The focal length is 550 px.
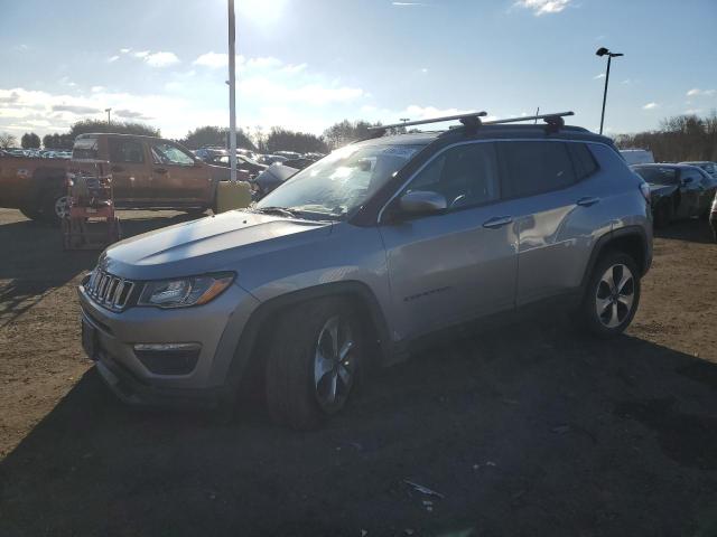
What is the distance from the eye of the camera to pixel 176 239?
3365mm

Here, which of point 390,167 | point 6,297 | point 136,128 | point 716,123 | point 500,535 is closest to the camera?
point 500,535

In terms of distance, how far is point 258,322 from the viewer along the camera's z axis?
9.41ft

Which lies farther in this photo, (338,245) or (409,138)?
(409,138)

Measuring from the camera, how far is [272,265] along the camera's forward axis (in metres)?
2.91

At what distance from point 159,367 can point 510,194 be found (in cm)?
266

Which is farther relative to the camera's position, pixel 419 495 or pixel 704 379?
pixel 704 379

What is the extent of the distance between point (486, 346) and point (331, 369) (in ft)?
6.24

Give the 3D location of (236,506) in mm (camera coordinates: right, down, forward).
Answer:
(-556, 1090, 2520)

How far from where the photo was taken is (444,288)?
11.6ft

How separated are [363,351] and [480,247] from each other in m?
1.07

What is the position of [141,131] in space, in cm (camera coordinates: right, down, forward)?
(-2688, -1702, 6825)

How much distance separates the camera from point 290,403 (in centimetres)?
304

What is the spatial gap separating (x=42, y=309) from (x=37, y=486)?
11.2 ft

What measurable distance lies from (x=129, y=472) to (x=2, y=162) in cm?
1039

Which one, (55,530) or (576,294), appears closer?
(55,530)

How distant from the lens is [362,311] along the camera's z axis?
3.26 metres

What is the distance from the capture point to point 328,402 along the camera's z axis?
127 inches

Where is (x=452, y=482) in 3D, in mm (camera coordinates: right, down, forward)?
(460, 1055, 2707)

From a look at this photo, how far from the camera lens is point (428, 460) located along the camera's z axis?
2900mm

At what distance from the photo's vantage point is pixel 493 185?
397 cm

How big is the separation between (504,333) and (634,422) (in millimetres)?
1709

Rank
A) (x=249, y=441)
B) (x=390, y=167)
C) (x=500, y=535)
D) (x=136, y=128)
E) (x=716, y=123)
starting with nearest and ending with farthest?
(x=500, y=535) → (x=249, y=441) → (x=390, y=167) → (x=716, y=123) → (x=136, y=128)
